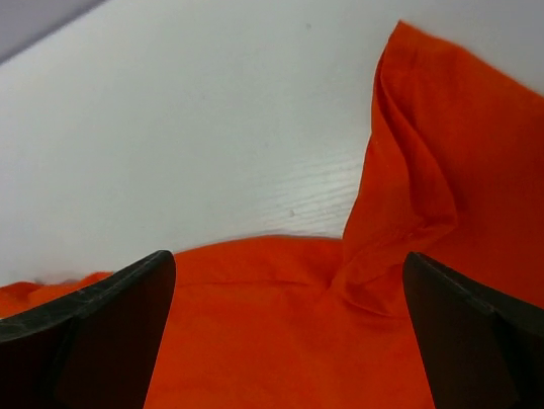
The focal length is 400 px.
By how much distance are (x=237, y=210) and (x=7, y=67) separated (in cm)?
31.1

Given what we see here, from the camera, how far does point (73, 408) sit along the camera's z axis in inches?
3.31

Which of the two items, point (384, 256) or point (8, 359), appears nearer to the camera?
point (8, 359)

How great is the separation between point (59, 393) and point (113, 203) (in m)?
0.312

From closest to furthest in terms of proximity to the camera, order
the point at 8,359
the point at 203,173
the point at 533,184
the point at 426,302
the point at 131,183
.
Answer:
the point at 8,359, the point at 426,302, the point at 533,184, the point at 203,173, the point at 131,183

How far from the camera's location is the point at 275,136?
0.288 m

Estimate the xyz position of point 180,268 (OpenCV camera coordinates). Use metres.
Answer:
(-0.076, 0.053, 0.334)

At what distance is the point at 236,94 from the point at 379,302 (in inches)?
7.10

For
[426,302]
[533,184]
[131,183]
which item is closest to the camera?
[426,302]

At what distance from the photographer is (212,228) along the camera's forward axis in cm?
32.2

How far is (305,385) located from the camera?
292 mm

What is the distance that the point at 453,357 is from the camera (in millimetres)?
99

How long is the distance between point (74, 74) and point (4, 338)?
36.7 cm

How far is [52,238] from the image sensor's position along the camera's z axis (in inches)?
16.52

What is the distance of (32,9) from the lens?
34.9 centimetres

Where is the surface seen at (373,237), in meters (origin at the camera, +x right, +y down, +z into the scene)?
(0.064, 0.021, 0.250)

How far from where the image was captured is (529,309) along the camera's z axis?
0.084m

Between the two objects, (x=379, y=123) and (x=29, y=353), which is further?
(x=379, y=123)

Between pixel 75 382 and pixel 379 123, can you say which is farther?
pixel 379 123

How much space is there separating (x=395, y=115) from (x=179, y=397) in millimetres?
298

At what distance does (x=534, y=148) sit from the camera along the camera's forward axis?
0.214 metres

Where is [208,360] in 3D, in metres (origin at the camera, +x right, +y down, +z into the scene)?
(-0.053, 0.131, 0.335)

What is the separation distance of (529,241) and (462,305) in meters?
0.161
